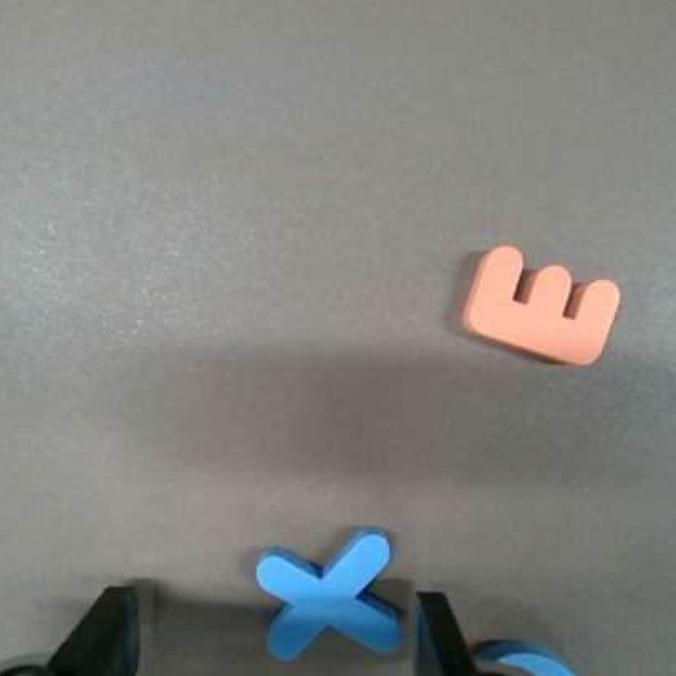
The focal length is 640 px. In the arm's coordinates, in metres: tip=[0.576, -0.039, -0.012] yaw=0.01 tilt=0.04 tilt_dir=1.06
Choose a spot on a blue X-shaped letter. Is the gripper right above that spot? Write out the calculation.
Blue X-shaped letter: pixel (330, 597)
Where the gripper would land: (274, 635)
Offset right in the picture ~ 0.014 m
Offset up in the picture ~ 0.014 m
Picture right, in the arm's axes = (cos(yaw), sin(yaw)) = (cos(0.01), sin(0.01)) = (1.000, 0.010)
Picture up, in the arm's axes = (-sin(yaw), cos(yaw)) = (-0.010, 1.000)
Move = offset right * picture right + offset up * picture up = 0.014 * (1.000, 0.010) + 0.014 * (-0.010, 1.000) = (0.014, 0.014) m
Target = tip + move = (0.576, -0.039) + (0.014, 0.014) = (0.590, -0.025) m
Distance to move = sqrt(0.014**2 + 0.014**2) = 0.01980 m
Lined up (within 0.02 m)? 0.01980 < 0.02, so yes
